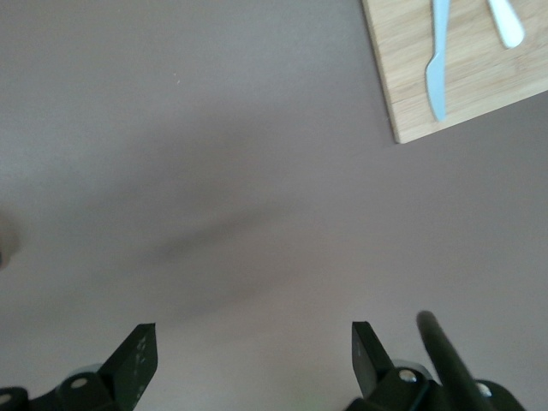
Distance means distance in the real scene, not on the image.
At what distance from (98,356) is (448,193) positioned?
595 mm

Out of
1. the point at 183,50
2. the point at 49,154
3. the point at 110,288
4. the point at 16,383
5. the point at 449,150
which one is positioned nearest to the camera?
the point at 183,50

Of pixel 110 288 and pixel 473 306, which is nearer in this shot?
pixel 110 288

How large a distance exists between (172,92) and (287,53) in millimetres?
147

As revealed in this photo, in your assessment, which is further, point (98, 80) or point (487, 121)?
point (487, 121)

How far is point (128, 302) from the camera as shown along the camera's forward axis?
0.50m

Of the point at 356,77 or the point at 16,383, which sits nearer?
the point at 356,77

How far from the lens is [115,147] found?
0.42 meters

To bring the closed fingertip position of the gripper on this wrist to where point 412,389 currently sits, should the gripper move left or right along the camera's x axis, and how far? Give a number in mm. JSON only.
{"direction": "right", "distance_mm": 52}

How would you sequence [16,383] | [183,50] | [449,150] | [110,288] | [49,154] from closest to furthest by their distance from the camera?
[183,50] → [49,154] → [449,150] → [110,288] → [16,383]

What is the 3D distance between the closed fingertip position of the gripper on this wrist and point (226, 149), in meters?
0.30

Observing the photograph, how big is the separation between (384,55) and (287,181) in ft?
0.64

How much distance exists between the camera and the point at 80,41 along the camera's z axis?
37.8 cm

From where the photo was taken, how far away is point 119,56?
1.268 feet

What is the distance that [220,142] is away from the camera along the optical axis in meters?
0.43

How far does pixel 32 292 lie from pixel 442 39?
0.65 metres

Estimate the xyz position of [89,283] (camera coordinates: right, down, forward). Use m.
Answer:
(-0.274, 0.113, 0.483)

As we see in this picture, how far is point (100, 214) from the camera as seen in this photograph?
449mm

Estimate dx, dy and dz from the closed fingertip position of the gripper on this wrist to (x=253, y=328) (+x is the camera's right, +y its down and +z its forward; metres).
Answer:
(-0.026, 0.135, 0.365)

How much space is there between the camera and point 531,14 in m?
0.39

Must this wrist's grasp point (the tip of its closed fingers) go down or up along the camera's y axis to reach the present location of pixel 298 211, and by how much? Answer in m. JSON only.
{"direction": "up", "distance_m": 0.053}

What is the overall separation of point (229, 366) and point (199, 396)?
0.274ft

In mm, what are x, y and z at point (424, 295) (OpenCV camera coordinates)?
(239, 143, 531)

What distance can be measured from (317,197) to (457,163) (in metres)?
0.20

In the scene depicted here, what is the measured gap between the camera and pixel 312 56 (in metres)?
0.40

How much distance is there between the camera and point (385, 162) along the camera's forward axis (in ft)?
1.48

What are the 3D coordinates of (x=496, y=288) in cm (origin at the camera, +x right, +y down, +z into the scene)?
(36.0, 13.4, 53.6)
